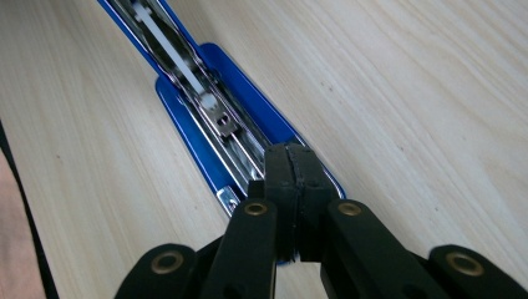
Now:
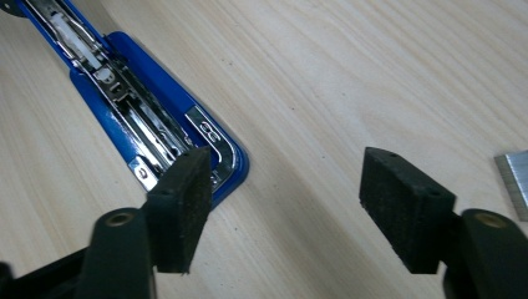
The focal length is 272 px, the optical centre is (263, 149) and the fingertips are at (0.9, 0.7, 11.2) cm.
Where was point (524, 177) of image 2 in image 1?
out of view
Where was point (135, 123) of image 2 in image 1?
[235, 156]
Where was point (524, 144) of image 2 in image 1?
out of view
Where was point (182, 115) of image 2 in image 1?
[281, 145]
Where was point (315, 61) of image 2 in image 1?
[431, 96]
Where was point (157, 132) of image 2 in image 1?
[256, 164]
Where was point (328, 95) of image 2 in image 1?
[445, 137]
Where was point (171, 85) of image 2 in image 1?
[267, 109]
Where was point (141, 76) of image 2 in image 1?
[236, 97]
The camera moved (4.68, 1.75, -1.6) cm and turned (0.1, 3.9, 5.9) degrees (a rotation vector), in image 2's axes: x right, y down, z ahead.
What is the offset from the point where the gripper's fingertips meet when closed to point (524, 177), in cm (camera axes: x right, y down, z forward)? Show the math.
Match in image 1: out of view, so can't triangulate
Depth ≈ 14.0 cm
Right of the camera ≈ 13.6 cm
Down from the camera ≈ 1.5 cm
Offset = (right, down, depth) - fingertips = (13.6, 1.5, 14.0) - (0.9, 0.7, 11.2) = (12.7, 0.8, 2.8) cm
Between the fingers? no
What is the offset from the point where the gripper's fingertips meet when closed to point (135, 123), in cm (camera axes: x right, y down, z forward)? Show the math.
Match in image 1: (235, 156)
Lens distortion: small
Without the rotation = (235, 156) rotated by (-0.1, -3.9, -5.9) degrees = (217, 160)
Parallax in x = 217 - 135 = 82 px
Pixels from centre = 217 - 263 = -46 px
Depth = (focal length · move right - pixels from centre · move ahead) / parallax = (272 · 4.68 - (-46) · (-1.6)) / 82 = (1272.96 - 73.6) / 82 = 1199.36 / 82 = 14.6 cm
Right of the camera = (x - centre x) · depth / focal length = (135 - 263) · 14.6 / 272 = -6.9 cm
Down from the camera = (y - centre y) · depth / focal length = (123 - 149) · 14.6 / 272 = -1.4 cm
Offset = (right, down, depth) - fingertips = (-6.9, -1.4, 14.6) - (0.9, 0.7, 11.2) = (-7.8, -2.1, 3.4) cm
Between the fingers? no
